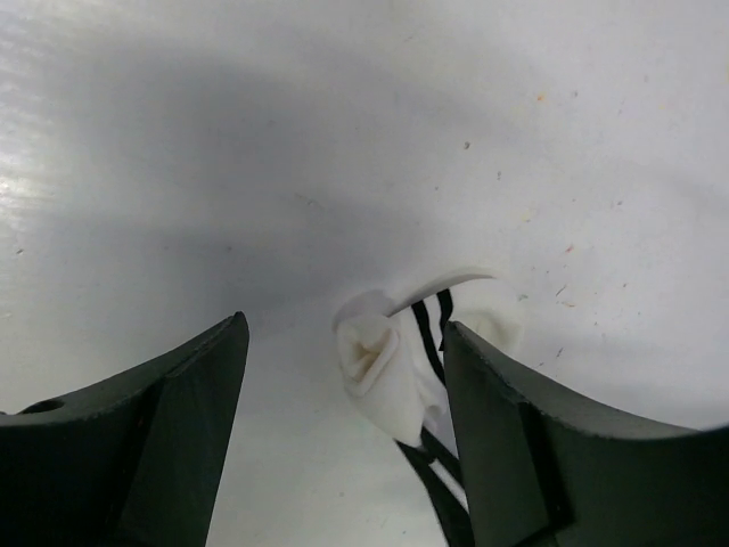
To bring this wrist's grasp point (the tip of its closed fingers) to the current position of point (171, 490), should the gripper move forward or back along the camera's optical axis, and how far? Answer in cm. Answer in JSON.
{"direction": "back", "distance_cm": 5.7}

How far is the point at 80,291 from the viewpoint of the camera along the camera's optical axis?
0.154 metres

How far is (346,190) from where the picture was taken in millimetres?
181

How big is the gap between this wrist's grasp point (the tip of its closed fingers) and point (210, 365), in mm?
49

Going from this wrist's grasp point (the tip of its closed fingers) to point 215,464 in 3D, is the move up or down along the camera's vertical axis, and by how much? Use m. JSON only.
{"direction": "down", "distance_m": 0.033}

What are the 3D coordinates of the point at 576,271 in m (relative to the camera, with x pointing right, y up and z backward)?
(0.130, 0.003, -0.269)

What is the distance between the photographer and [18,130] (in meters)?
0.128

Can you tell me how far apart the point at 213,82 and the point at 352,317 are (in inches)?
4.48

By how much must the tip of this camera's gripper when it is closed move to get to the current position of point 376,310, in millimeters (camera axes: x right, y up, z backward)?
(12, 1, -65)

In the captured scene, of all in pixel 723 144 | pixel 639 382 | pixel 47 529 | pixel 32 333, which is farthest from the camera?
pixel 639 382

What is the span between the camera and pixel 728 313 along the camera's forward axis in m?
0.387

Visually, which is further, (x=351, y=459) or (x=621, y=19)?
(x=351, y=459)

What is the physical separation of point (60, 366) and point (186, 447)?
93 millimetres

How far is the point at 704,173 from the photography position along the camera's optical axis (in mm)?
285

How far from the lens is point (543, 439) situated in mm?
68

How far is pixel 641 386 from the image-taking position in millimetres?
374

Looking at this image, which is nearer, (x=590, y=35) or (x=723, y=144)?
(x=590, y=35)

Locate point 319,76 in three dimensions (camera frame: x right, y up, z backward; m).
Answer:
(-0.015, 0.071, -0.158)

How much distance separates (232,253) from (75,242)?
0.170 ft

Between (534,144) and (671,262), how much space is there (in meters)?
0.176

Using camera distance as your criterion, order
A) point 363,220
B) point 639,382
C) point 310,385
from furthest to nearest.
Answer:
point 639,382, point 310,385, point 363,220

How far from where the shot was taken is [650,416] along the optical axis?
40.8cm

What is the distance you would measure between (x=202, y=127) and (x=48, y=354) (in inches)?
3.86

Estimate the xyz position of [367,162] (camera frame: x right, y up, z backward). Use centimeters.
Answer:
(0.2, 4.6, -18.0)

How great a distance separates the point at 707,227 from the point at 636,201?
9.5cm

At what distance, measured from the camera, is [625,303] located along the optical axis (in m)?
0.308

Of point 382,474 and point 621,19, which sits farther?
point 382,474
